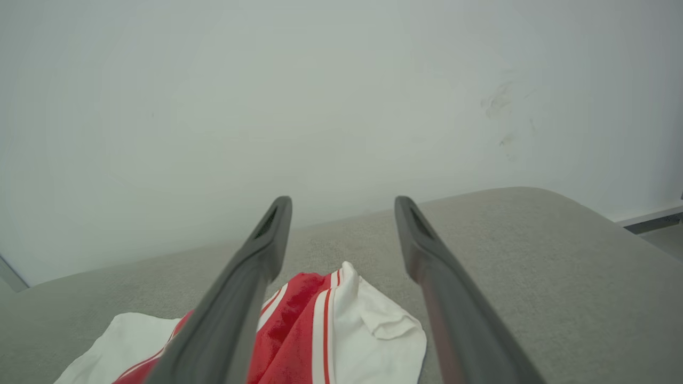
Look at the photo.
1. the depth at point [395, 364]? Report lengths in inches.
About 8.4 in.
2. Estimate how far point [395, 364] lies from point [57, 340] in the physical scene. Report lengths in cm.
Roughly 43.9 cm.
